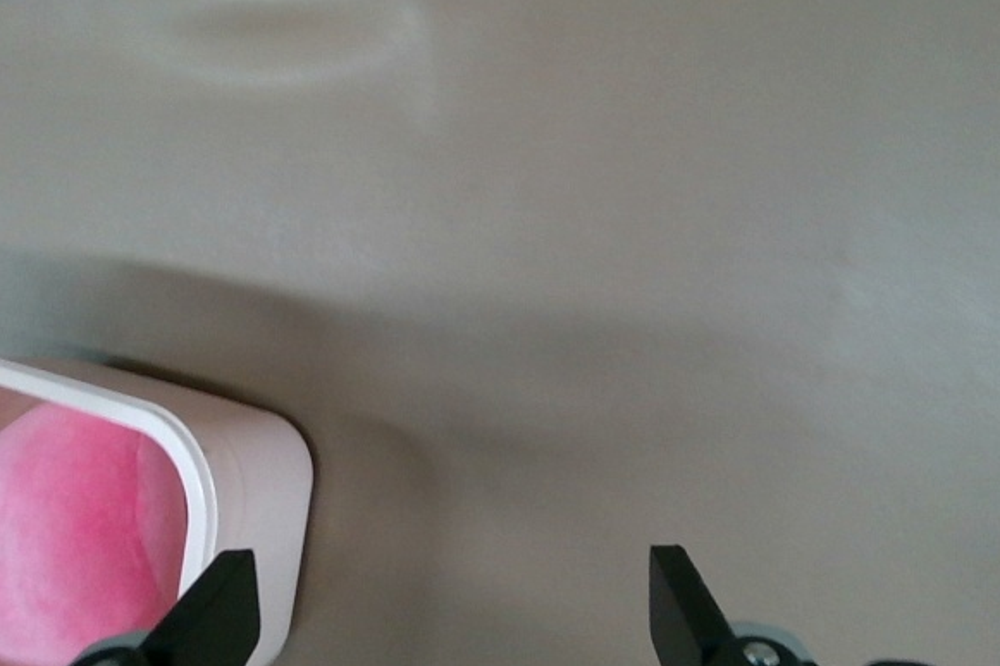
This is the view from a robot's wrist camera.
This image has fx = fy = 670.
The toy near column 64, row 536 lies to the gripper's left.
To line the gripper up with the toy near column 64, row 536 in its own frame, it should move 9.9 inches left and 4.0 inches down.
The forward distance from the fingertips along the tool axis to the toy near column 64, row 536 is 9.1 inches.
